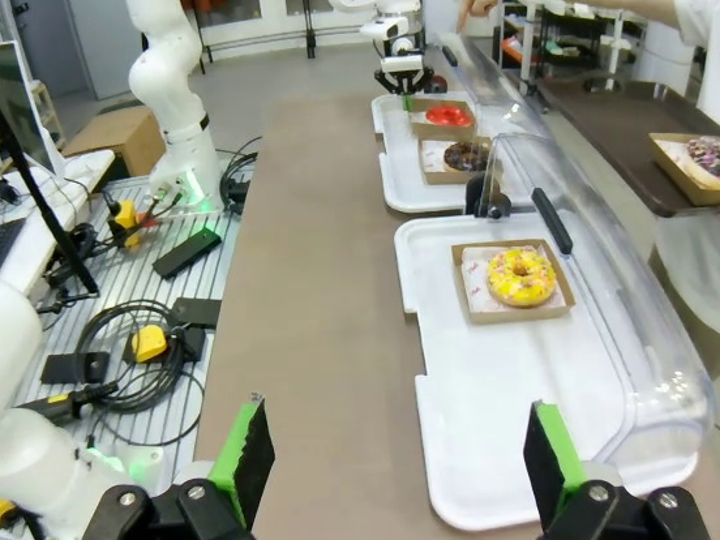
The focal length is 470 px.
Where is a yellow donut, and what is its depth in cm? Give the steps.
Pixel: (521, 274)
Endpoints: (488, 277), (555, 277)
Apparent span = 555 - 488 = 67 px
True span ≈ 9.1 cm
Distance = focal length × true span / apparent span = 470 × 9.1 / 67 = 63.8 cm
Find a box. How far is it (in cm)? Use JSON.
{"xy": [509, 313], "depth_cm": 58.1}
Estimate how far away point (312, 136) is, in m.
0.987
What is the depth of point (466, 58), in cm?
76.9
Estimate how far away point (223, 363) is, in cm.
57.8
